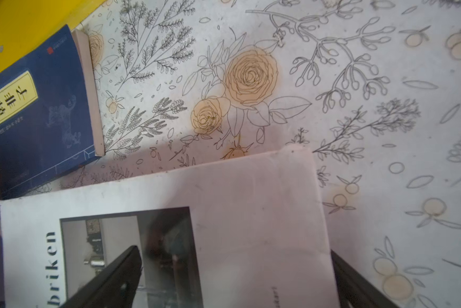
1. To bring the navy book at (35, 111) within the gripper's grasp, should the gripper travel toward the camera image's left side?
yes
2. Suppose you trimmed away the left half of the picture. Would most of the navy book at (35, 111) remain?
no
3. If the camera's near clipping plane were pushed steadily outward, which of the white book at (224, 225) or the navy book at (35, 111) would get clipped first?
the white book
